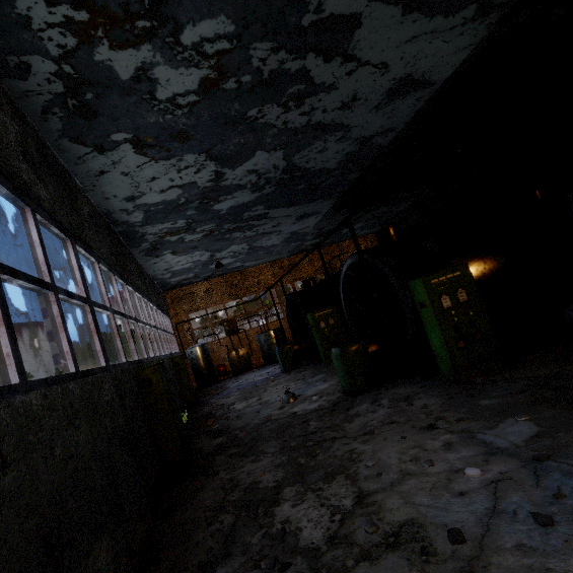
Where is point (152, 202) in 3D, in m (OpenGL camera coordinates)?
(-3.87, 2.41, -9.33)

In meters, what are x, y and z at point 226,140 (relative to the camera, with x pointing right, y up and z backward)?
(-1.41, 3.41, -7.69)

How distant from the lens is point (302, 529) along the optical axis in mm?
3873

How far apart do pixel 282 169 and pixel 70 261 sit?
22.0 feet

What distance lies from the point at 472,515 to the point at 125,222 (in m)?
10.5

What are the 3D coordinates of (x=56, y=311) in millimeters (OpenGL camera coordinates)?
(-2960, -330, -4060)

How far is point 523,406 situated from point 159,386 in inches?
269

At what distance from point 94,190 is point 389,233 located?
7999mm

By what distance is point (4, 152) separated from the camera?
3.88m

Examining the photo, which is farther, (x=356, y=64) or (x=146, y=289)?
(x=146, y=289)

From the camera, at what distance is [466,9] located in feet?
20.8

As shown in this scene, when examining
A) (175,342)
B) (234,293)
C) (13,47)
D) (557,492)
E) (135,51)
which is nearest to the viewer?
(557,492)

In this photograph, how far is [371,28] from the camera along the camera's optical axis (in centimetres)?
599

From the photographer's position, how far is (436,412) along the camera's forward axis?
6.03 meters

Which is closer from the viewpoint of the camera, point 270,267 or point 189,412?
point 189,412

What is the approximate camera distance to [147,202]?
9223 millimetres

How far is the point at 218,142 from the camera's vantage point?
25.1 ft

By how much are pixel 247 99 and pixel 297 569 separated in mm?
7523

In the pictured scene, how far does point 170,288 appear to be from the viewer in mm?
21583

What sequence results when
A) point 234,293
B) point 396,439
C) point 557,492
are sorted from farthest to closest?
point 234,293
point 396,439
point 557,492

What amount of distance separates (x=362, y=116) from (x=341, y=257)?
1728cm

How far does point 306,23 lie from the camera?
5.40 metres

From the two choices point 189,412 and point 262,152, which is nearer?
point 262,152
